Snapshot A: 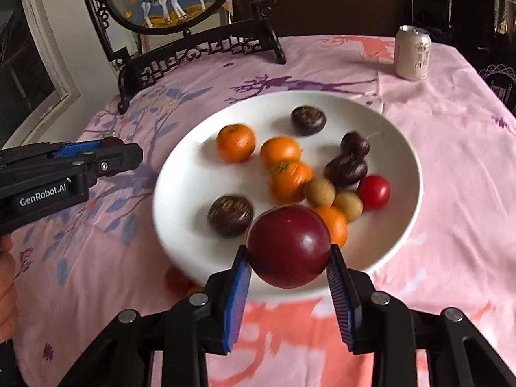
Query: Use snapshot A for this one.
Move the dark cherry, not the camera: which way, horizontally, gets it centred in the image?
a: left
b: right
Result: a
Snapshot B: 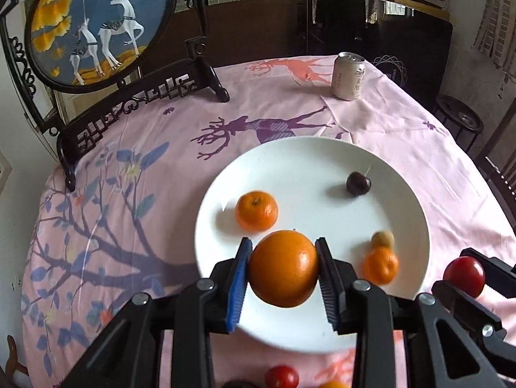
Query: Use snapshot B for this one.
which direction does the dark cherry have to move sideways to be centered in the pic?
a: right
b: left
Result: b
